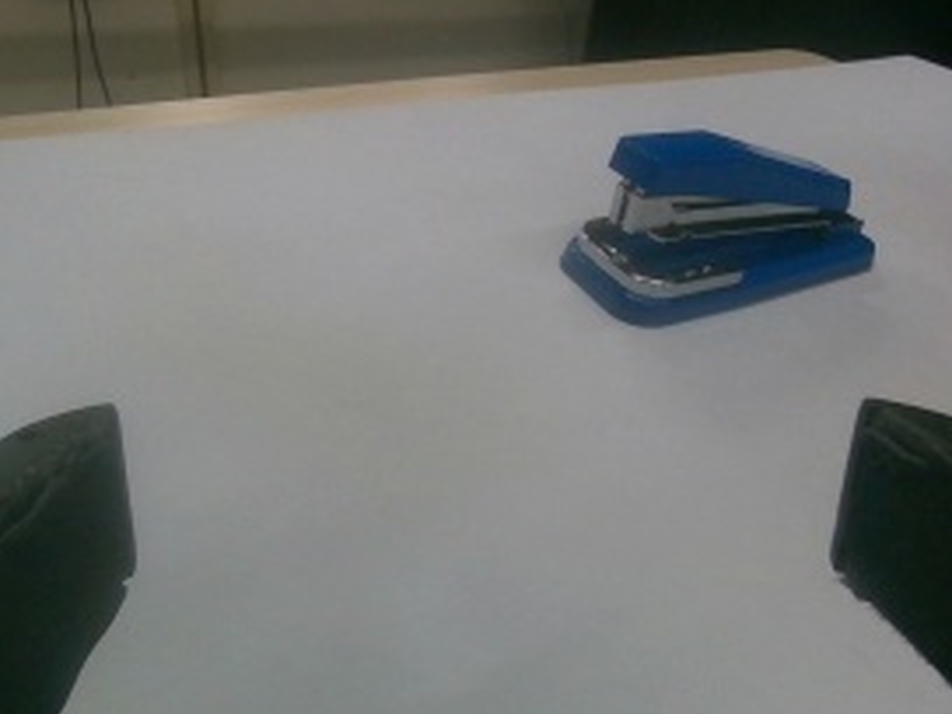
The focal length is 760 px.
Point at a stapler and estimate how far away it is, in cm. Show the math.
Position in the image: (729, 229)
Opposite edges: (565, 253), (839, 178)
Span in pixels = √((839 - 565)² + (253 - 178)²) = 284 px
Actual span ≈ 11.4 cm
Depth = focal length × actual span / span in pixels = 760 × 11.4 / 284 = 30.5 cm
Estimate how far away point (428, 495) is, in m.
0.209
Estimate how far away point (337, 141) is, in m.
0.394
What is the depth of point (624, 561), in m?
0.196
